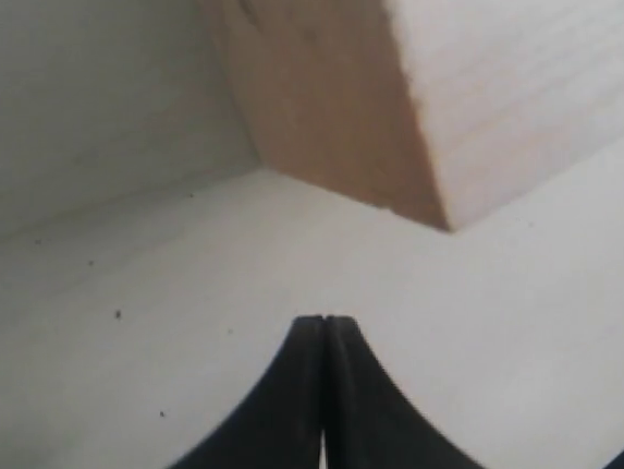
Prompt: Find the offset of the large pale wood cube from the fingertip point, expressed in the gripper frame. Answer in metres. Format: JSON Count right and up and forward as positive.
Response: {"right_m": 0.010, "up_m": 0.062, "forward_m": -0.035}

